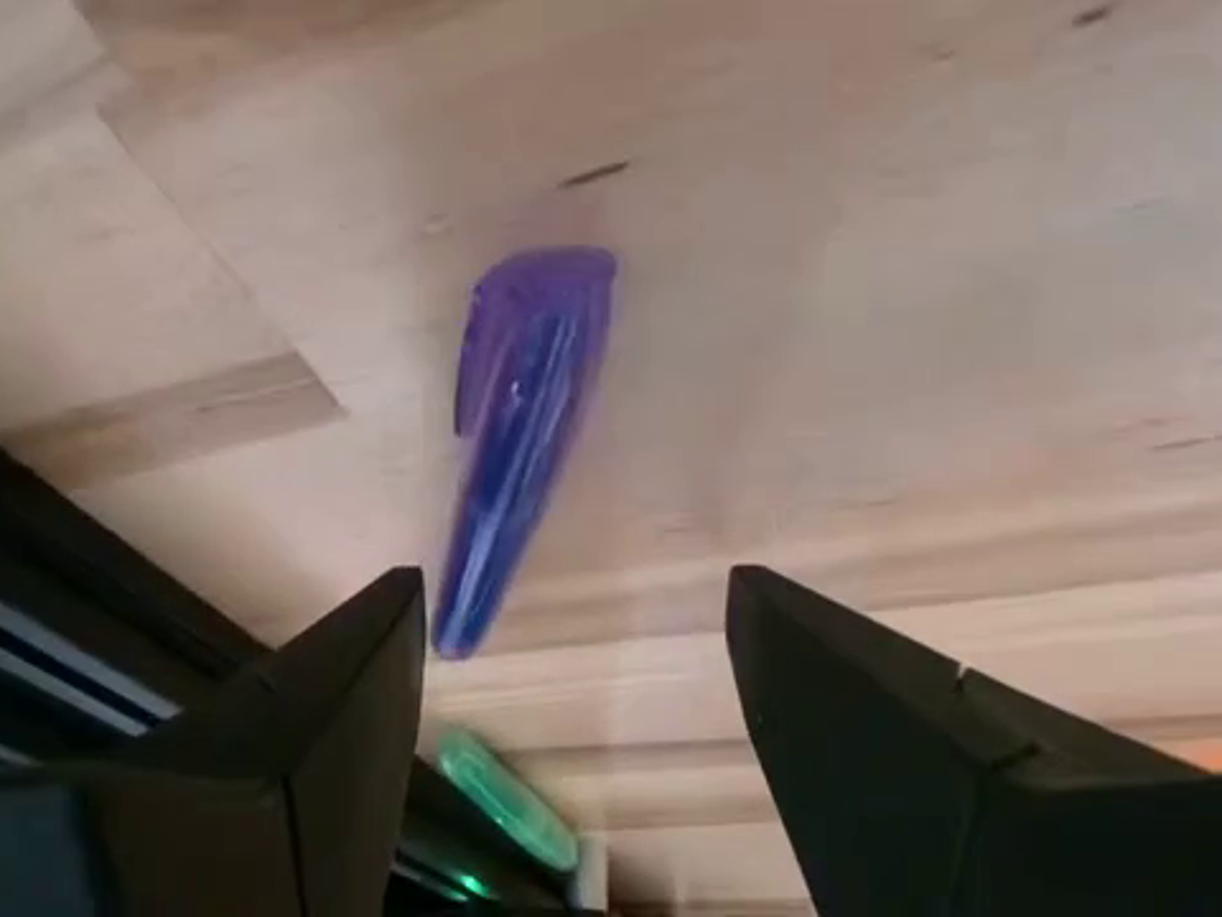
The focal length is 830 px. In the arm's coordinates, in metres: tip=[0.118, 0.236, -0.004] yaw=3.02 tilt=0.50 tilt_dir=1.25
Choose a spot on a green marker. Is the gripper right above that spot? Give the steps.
Green marker: pixel (469, 765)
Going straight down, the gripper lands at: (590, 510)
Error right in the image ≈ -0.021 m
Error up in the image ≈ -0.097 m
Image right, in the arm's axes = (cos(yaw), sin(yaw)) = (cos(3.02), sin(3.02)) = (-0.993, 0.121)
Image up, in the arm's axes = (-sin(yaw), cos(yaw)) = (-0.121, -0.993)
Move = error right * image right + error up * image up = -0.021 * (-0.993, 0.121) + (-0.097) * (-0.121, -0.993) = (0.033, 0.094) m
Target = tip + move = (0.118, 0.236) + (0.033, 0.094) = (0.151, 0.330) m
Length of the move = sqrt(0.033^2 + 0.094^2) = 0.100 m
Lined up (within 0.02 m)? 0.100 >= 0.02, so no
